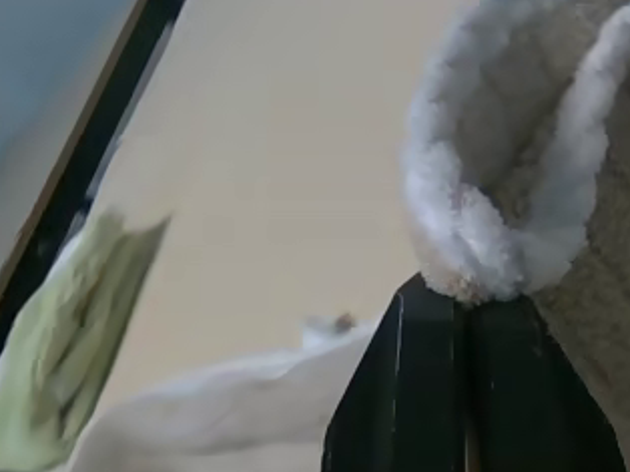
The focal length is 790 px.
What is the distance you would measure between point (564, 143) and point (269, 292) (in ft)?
0.86

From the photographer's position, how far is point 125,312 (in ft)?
1.80

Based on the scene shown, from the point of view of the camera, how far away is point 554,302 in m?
0.12

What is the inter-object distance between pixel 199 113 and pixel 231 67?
48 millimetres

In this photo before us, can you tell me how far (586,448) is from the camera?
0.08 m

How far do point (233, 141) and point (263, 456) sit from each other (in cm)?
30.1

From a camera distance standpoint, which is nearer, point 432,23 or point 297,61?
point 432,23

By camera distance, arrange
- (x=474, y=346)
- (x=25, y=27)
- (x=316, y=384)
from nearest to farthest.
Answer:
(x=474, y=346) < (x=316, y=384) < (x=25, y=27)

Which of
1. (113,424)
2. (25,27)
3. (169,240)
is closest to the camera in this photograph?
(113,424)

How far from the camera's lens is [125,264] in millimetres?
564

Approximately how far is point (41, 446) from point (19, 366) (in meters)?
0.06

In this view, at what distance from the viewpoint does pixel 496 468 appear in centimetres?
8.1

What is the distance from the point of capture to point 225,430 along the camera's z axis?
0.32 meters

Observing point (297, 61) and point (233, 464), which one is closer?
point (233, 464)

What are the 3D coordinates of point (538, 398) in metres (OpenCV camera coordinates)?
(0.026, 0.019, 0.090)

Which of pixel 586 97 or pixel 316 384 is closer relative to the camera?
pixel 586 97

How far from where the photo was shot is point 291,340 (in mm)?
335

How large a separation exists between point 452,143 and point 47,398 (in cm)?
44.5

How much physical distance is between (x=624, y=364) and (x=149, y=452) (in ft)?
0.94

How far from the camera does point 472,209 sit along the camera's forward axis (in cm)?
11.5

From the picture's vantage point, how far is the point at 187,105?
0.74 m

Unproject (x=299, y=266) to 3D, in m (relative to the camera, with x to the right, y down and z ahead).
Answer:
(-0.006, 0.013, 0.368)

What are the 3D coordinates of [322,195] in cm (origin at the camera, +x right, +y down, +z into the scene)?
(0.4, -2.0, 38.5)
